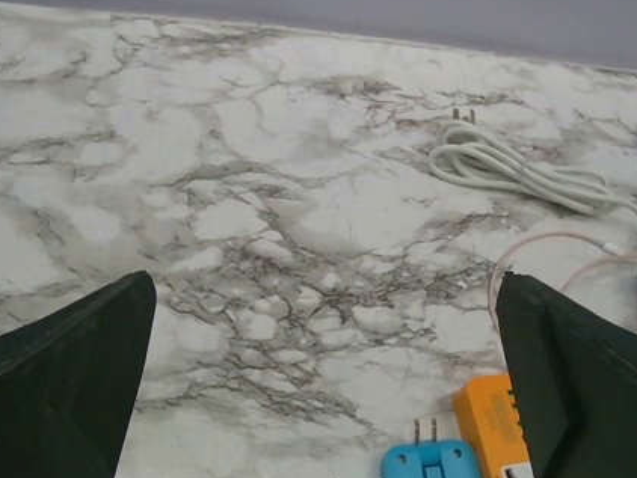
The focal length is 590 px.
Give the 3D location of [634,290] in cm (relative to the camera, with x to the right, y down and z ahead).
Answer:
(28.7, 4.7, 51.9)

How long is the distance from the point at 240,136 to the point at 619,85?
0.465m

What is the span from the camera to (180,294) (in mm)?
453

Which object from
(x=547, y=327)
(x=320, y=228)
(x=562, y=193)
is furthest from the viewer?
(x=562, y=193)

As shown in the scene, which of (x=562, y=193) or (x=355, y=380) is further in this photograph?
(x=562, y=193)

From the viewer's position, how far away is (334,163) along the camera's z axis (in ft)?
1.791

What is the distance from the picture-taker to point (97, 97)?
0.547 m

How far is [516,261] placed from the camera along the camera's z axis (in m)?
0.516

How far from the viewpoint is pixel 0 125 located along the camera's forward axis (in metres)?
0.513

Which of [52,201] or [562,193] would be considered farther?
[562,193]

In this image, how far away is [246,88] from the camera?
0.582 meters

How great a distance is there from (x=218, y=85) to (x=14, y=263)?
247 millimetres

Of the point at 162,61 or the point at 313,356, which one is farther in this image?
the point at 162,61

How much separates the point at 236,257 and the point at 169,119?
15.7 cm

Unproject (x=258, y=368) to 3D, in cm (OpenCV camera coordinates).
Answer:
(-4.2, 9.3, 43.1)

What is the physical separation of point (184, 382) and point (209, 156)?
0.670ft

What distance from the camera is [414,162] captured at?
0.562 metres

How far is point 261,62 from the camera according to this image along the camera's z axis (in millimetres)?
605

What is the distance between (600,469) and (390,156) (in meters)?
0.483

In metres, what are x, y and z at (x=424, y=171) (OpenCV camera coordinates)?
(0.102, -0.065, 0.559)

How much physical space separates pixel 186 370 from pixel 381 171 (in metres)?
0.250

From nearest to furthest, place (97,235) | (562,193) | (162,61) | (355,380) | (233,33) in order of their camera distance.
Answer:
(355,380) < (97,235) < (562,193) < (162,61) < (233,33)

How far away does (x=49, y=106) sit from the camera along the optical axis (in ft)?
1.747
